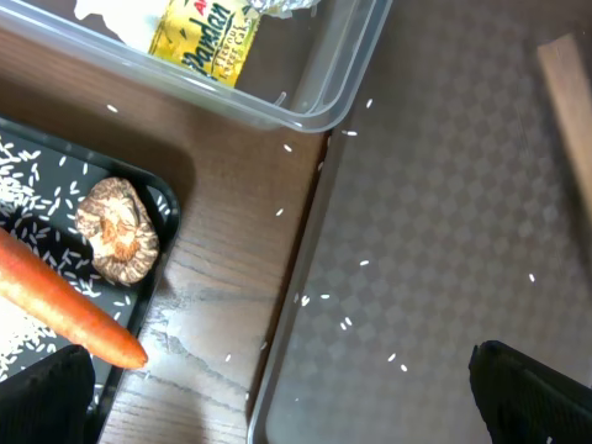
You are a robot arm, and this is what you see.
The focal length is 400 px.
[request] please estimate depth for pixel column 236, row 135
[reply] Around 26.4 cm.
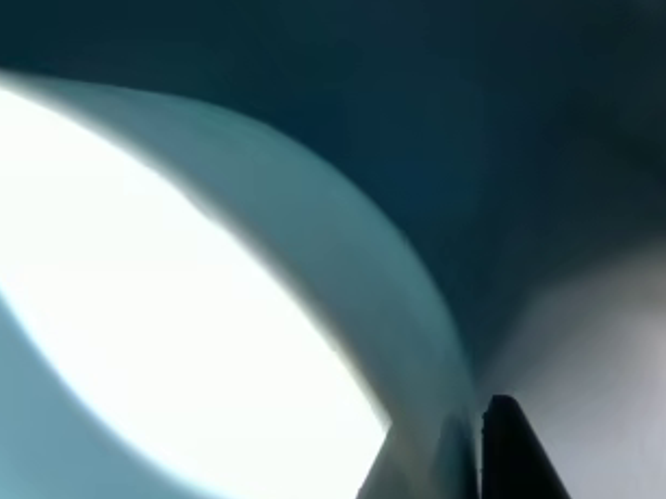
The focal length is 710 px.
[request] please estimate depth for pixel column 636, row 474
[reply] Around 11.6 cm.
